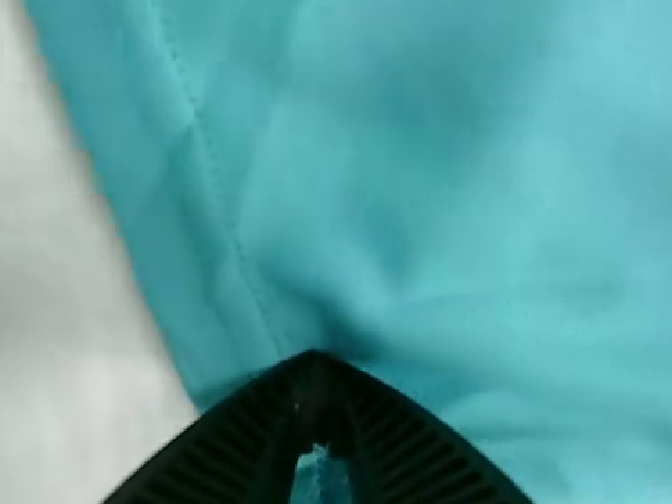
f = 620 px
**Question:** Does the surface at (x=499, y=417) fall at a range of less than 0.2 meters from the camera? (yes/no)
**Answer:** Yes.

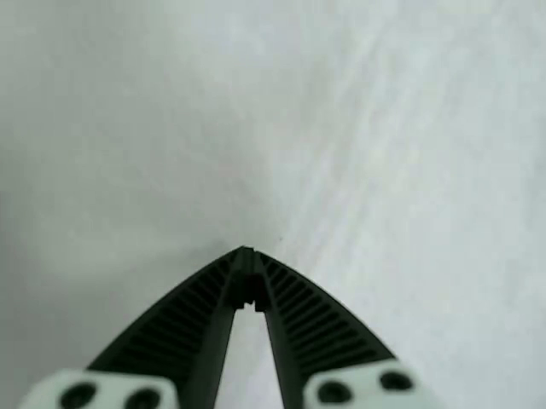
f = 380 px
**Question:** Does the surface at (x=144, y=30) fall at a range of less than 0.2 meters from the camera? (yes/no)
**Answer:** Yes.

